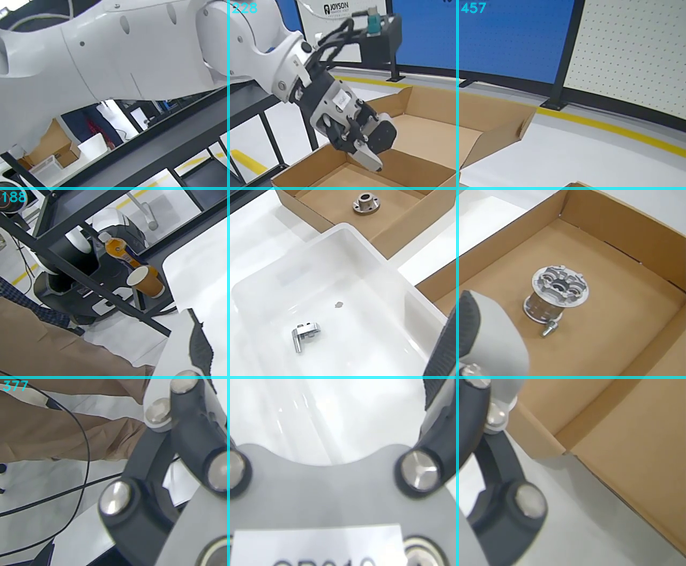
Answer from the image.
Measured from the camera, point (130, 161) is 0.773 meters away.
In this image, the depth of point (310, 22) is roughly 2.364 meters.
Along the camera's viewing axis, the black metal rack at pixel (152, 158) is 0.714 meters out.
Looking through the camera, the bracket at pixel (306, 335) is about 0.386 meters away.
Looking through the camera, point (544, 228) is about 0.402 meters away.
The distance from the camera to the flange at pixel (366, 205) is 0.505 meters.
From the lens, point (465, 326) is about 0.085 meters away.
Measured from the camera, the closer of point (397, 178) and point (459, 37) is point (397, 178).
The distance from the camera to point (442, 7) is 1.538 meters.
